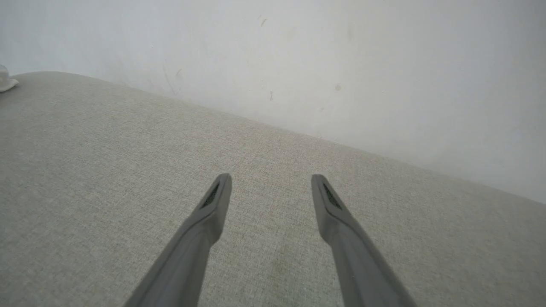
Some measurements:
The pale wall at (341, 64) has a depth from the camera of 34.8 centimeters.
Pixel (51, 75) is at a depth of 39.4 centimeters.
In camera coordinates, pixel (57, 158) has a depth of 20.2 centimeters.
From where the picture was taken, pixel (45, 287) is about 11.8 centimeters away.
